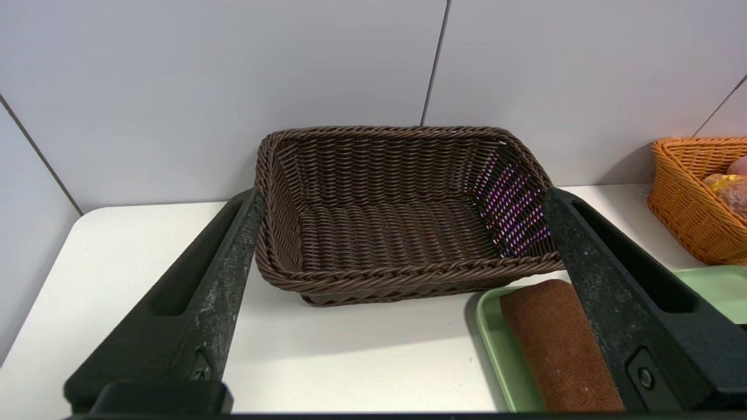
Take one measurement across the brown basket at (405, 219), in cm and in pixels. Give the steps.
True size ≈ 18.8 cm
Edge pixels: (400, 127), (411, 297)
Size in the image = √((411 − 400)² + (297 − 127)²) = 170 px
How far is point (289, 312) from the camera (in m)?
0.378
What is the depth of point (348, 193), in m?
0.467
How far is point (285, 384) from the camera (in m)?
0.331
